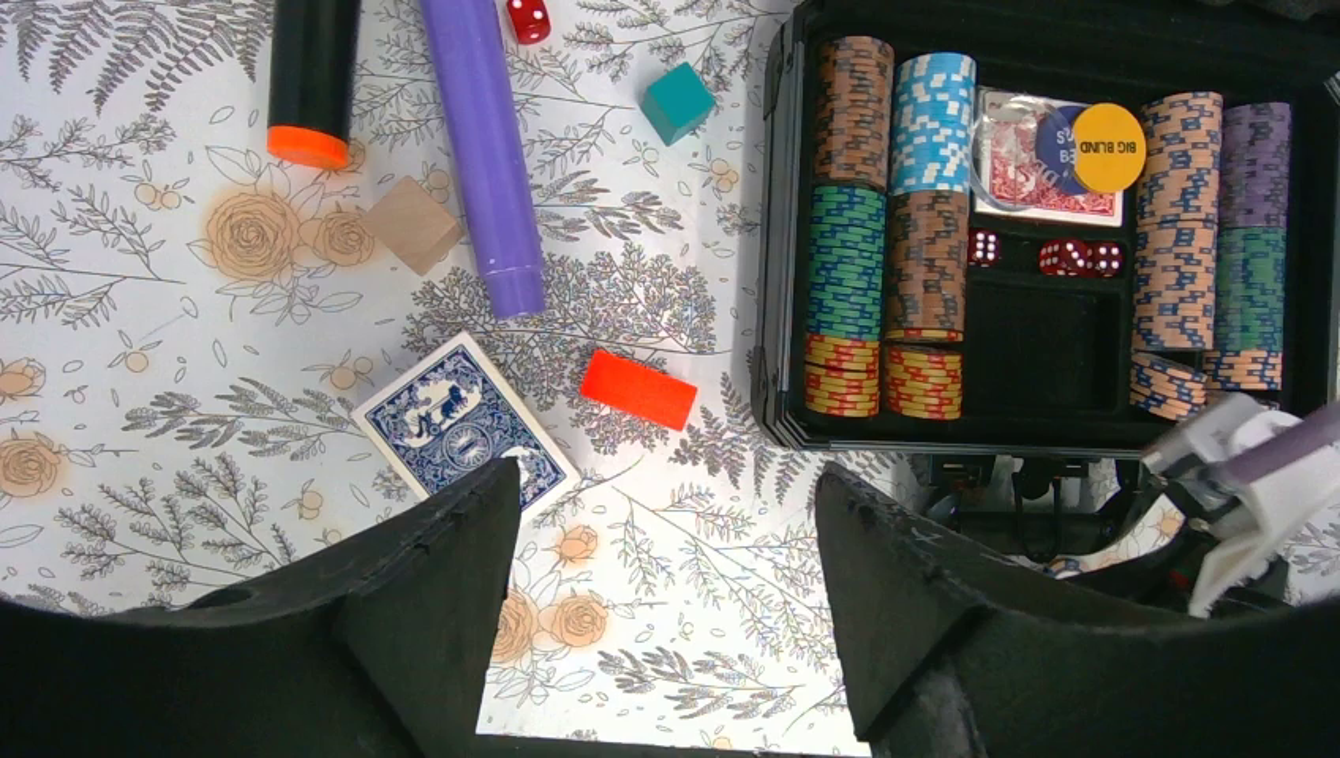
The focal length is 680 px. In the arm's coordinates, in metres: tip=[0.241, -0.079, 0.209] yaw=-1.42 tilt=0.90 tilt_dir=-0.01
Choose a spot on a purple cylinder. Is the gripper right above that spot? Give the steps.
Purple cylinder: pixel (466, 43)
Spot straight below the gripper: (592, 428)
Error right in the picture: about -0.059 m
Error up in the picture: about 0.175 m
Picture right, in the arm's axes = (cos(yaw), sin(yaw)) = (cos(-1.42), sin(-1.42)) = (0.150, -0.989)
Picture up, in the arm's axes = (-sin(yaw), cos(yaw)) = (0.989, 0.150)
Move = error right * picture right + error up * picture up = -0.059 * (0.150, -0.989) + 0.175 * (0.989, 0.150) = (0.164, 0.085) m
Goal = tip + move = (0.241, -0.079) + (0.164, 0.085) = (0.405, 0.006) m
Length of the move = sqrt(0.164^2 + 0.085^2) = 0.185 m
Lined up (within 0.02 m)? 0.185 >= 0.02, so no
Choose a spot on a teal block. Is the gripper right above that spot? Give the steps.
Teal block: pixel (677, 101)
Spot straight below the gripper: (592, 428)
Error right in the picture: about 0.038 m
Error up in the picture: about 0.159 m
Picture right, in the arm's axes = (cos(yaw), sin(yaw)) = (cos(-1.42), sin(-1.42)) = (0.150, -0.989)
Picture up, in the arm's axes = (-sin(yaw), cos(yaw)) = (0.989, 0.150)
Move = error right * picture right + error up * picture up = 0.038 * (0.150, -0.989) + 0.159 * (0.989, 0.150) = (0.163, -0.014) m
Goal = tip + move = (0.241, -0.079) + (0.163, -0.014) = (0.404, -0.093) m
Length of the move = sqrt(0.163^2 + (-0.014)^2) = 0.164 m
Lined up (within 0.02 m)? 0.164 >= 0.02, so no
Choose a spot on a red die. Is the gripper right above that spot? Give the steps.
Red die: pixel (983, 243)
Spot straight below the gripper: (592, 428)
Error right in the picture: about 0.203 m
Error up in the picture: about 0.097 m
Picture right, in the arm's axes = (cos(yaw), sin(yaw)) = (cos(-1.42), sin(-1.42)) = (0.150, -0.989)
Picture up, in the arm's axes = (-sin(yaw), cos(yaw)) = (0.989, 0.150)
Move = error right * picture right + error up * picture up = 0.203 * (0.150, -0.989) + 0.097 * (0.989, 0.150) = (0.126, -0.186) m
Goal = tip + move = (0.241, -0.079) + (0.126, -0.186) = (0.367, -0.265) m
Length of the move = sqrt(0.126^2 + (-0.186)^2) = 0.225 m
Lined up (within 0.02 m)? 0.225 >= 0.02, so no
